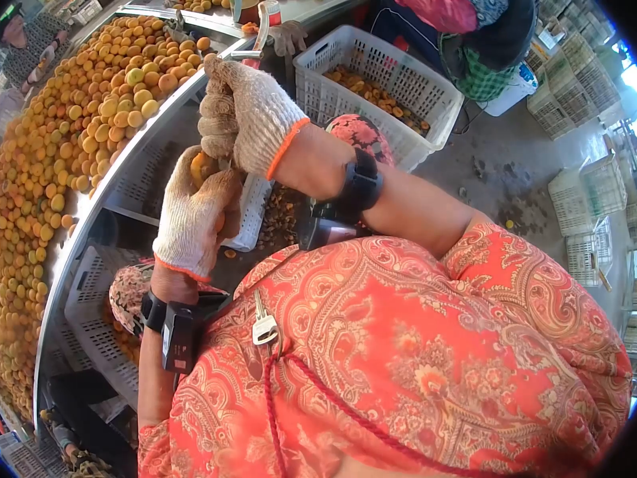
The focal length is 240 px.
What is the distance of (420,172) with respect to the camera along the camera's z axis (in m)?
0.907

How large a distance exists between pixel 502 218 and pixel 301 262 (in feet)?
3.788

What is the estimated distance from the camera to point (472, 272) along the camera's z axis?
0.175 m

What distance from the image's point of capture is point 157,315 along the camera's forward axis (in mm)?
191

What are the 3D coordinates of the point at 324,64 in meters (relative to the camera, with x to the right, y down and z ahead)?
(0.035, -0.670, 0.766)

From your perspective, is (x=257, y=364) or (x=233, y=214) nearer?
(x=257, y=364)

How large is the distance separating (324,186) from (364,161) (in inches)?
1.58

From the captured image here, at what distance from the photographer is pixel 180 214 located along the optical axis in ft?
0.605

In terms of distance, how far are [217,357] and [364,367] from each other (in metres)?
0.119

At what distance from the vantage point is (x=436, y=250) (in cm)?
22.2

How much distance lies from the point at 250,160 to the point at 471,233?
0.218 meters

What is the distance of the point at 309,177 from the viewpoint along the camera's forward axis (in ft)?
0.650

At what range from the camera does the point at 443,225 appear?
21.7cm

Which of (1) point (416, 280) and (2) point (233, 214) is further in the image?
(2) point (233, 214)

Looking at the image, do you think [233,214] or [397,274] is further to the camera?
[233,214]

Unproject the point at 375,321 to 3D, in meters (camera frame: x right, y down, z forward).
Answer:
(0.035, 0.050, 0.141)

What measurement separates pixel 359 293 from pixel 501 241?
0.142 metres

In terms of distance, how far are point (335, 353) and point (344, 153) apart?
0.493 feet

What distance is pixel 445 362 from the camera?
0.338 ft

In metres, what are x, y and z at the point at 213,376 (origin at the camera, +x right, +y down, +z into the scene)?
(-0.080, 0.108, 0.156)

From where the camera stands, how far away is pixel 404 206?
209 mm
